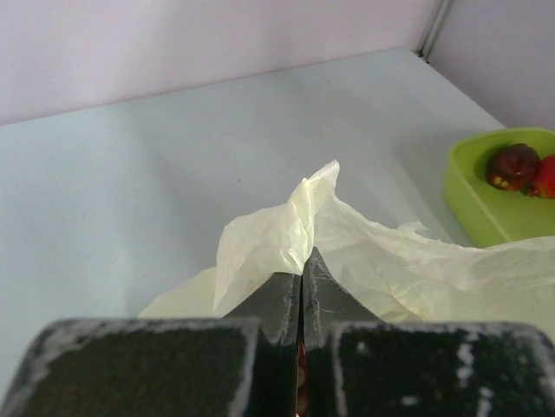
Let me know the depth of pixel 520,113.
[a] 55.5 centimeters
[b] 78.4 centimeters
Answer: [b] 78.4 centimeters
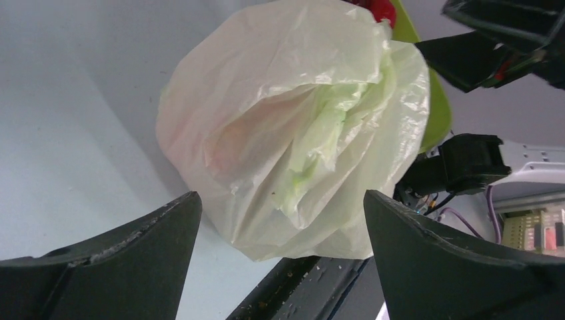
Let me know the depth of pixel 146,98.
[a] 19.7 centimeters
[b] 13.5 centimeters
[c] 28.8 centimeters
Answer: [c] 28.8 centimeters
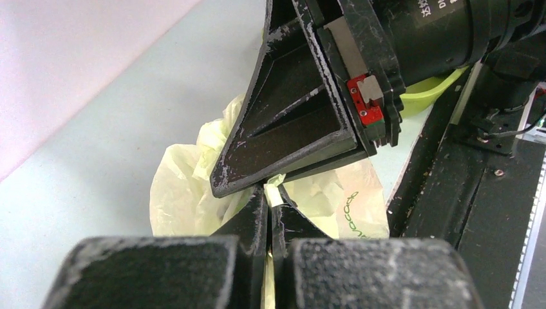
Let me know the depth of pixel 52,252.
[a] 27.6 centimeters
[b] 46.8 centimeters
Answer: [b] 46.8 centimeters
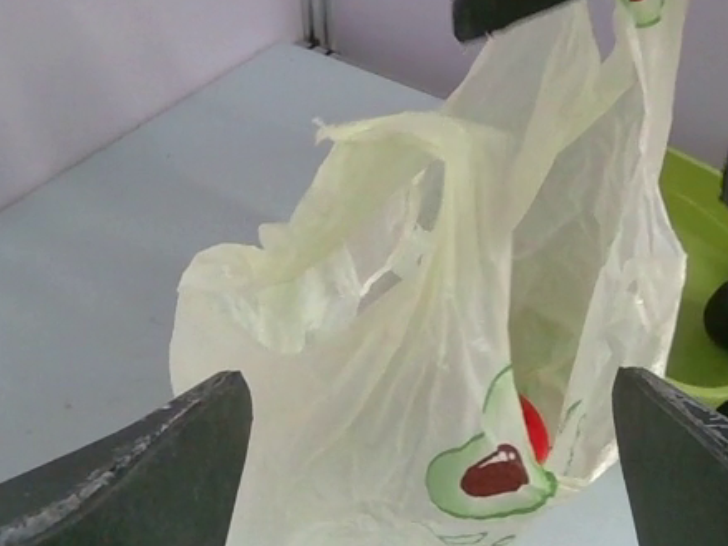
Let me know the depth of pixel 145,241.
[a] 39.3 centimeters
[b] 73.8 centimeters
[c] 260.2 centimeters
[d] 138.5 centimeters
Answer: [b] 73.8 centimeters
